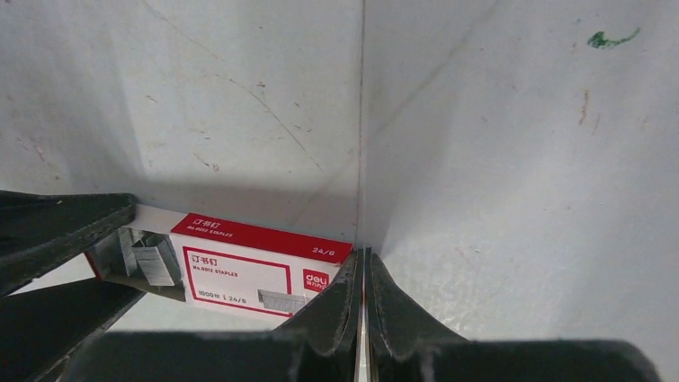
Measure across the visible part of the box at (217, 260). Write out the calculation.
True span ≈ 3.8 cm
Edges: (208, 308), (225, 220)
Span in pixels = √((225 - 208)² + (308 - 220)²) = 90 px
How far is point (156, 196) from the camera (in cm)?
15.5
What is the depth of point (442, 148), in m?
0.127
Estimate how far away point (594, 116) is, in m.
0.115
